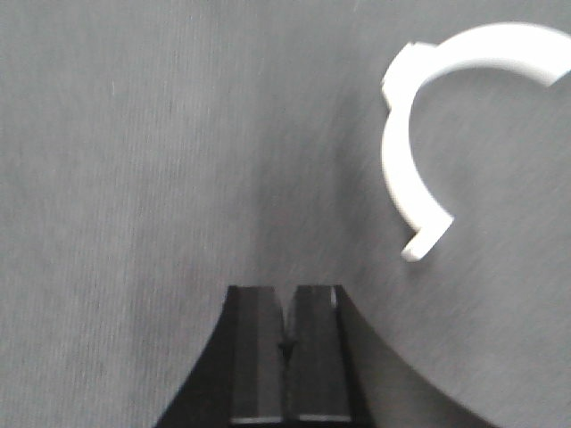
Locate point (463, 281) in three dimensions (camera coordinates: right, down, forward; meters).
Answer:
(0.089, 0.041, 0.221)

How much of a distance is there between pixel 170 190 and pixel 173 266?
1.59 inches

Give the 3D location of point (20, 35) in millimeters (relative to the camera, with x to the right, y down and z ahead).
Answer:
(-159, -98, 265)

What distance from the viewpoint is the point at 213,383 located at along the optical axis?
74 mm

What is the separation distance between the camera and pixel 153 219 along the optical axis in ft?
0.76

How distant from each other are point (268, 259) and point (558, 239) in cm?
14.5

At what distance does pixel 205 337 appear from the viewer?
0.720 feet

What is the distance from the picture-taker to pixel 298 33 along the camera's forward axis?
249mm

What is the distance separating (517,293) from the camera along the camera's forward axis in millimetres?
217

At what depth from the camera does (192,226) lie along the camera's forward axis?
23.1cm

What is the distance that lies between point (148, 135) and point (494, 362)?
21.1cm

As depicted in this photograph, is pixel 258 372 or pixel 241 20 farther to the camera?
pixel 241 20

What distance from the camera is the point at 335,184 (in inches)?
9.15

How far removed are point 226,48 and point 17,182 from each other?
0.14 meters

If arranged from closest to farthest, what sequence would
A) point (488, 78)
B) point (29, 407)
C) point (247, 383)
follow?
point (247, 383)
point (29, 407)
point (488, 78)

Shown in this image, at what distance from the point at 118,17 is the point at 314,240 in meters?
0.17

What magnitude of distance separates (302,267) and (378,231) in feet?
0.14

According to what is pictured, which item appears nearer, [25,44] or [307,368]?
[307,368]

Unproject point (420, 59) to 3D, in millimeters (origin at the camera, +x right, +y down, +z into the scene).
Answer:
(73, -76, 239)

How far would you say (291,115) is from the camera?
0.790ft

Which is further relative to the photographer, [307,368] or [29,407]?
[29,407]

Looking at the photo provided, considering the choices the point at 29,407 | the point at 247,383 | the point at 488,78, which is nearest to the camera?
the point at 247,383

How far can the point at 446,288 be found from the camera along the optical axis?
0.22m
